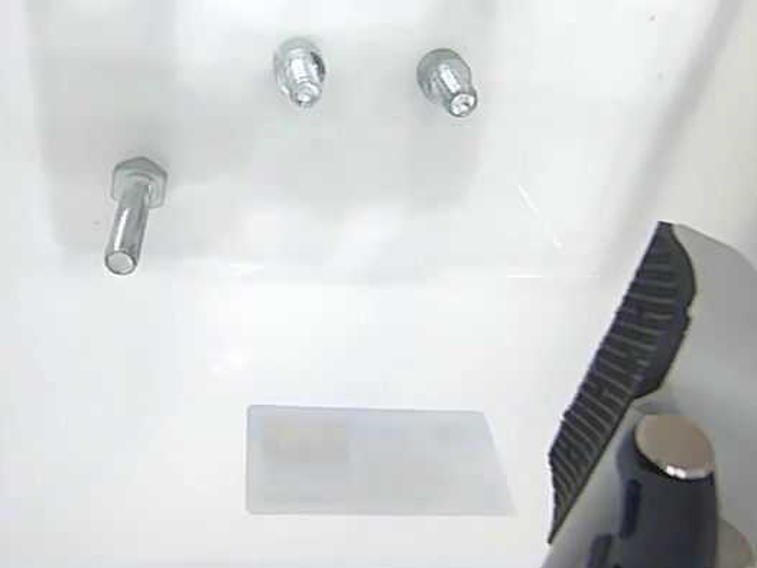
> Report the longest visible dimension of the pale label at (376,460). Report lengths in centimeters. Leave out the unit.
6.2
